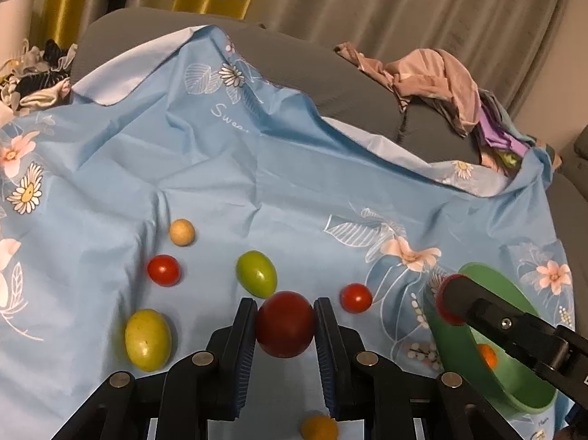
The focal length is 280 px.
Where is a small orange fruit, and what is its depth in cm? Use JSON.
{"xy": [319, 431], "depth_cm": 16.0}
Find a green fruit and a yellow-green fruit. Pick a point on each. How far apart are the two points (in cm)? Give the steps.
Green fruit: at (256, 273), depth ≈ 24.1 cm
Yellow-green fruit: at (147, 340), depth ≈ 15.9 cm
Offset across the image ≈ 7.4 cm
Depth offset = 24.1 − 15.9 = 8.2 cm
Straight-line distance = √(offset across the image² + depth offset²) = √(7.4² + 8.2²) = 11.0 cm
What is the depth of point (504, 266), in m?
0.515
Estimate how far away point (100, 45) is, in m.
0.381
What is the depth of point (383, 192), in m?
0.488
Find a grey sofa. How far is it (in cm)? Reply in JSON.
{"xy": [290, 72], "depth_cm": 48.7}
